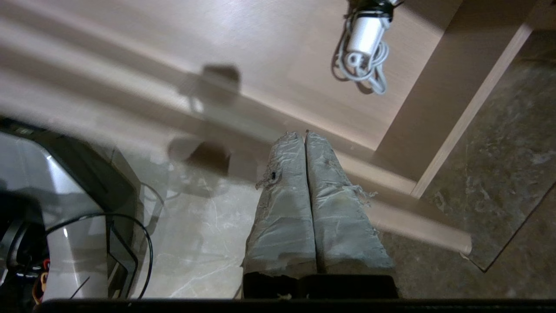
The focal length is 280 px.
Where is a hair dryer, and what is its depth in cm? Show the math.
Location: (363, 35)
Opposite edges: (340, 41), (388, 47)
Apparent span = sqrt((388 - 340)^2 + (47 - 41)^2) = 48 px
Actual span ≈ 6.9 cm
Depth = focal length * actual span / apparent span = 280 * 6.9 / 48 = 40.2 cm
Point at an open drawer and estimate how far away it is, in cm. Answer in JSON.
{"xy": [440, 110], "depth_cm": 38.6}
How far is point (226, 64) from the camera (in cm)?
38.7
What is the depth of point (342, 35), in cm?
39.8
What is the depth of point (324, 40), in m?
0.396
